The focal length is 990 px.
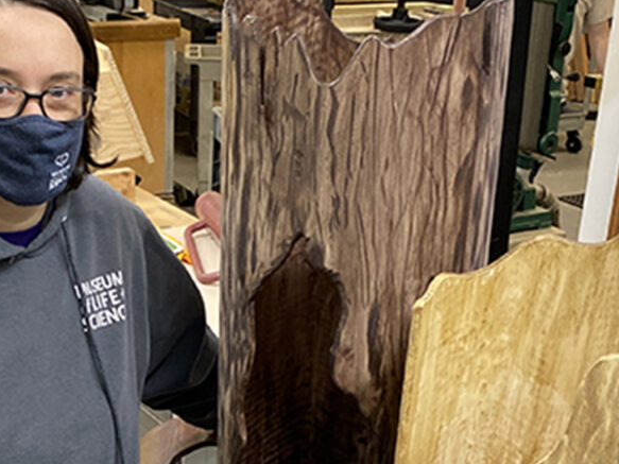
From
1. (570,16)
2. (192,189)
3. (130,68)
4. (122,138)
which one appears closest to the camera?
(122,138)

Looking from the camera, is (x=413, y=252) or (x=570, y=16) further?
(x=570, y=16)

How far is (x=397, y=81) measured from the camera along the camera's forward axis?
102cm

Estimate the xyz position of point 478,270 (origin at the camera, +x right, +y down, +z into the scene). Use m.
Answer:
(0.18, 0.04, 1.07)

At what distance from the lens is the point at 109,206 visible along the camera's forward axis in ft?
4.37

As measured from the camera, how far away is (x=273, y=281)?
1249mm

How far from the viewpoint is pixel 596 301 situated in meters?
1.21

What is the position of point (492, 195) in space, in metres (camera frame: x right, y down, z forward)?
(0.21, -0.04, 1.15)

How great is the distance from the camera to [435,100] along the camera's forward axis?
104cm

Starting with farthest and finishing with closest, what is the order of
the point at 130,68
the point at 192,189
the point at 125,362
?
the point at 192,189, the point at 130,68, the point at 125,362

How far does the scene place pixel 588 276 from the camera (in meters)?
1.19

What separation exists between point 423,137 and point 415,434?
1.01 ft

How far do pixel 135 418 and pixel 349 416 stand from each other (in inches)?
11.3

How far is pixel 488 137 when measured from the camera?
1.10 m

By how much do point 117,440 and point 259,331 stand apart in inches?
9.1

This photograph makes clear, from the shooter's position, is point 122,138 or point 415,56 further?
point 122,138

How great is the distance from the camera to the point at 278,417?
52.1 inches

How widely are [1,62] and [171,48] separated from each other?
3.48 meters

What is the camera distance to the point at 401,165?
1.06 metres

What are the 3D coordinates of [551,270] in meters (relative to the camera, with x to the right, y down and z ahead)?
(0.27, 0.04, 1.14)

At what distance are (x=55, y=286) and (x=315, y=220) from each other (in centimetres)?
36

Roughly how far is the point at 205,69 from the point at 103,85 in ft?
7.04
